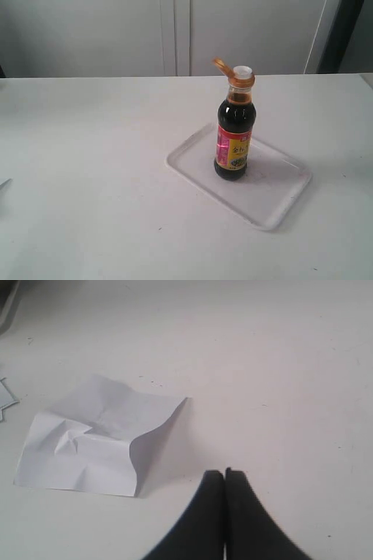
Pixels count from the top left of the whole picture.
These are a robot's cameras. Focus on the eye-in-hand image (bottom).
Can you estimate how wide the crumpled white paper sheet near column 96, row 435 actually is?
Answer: 10.8 centimeters.
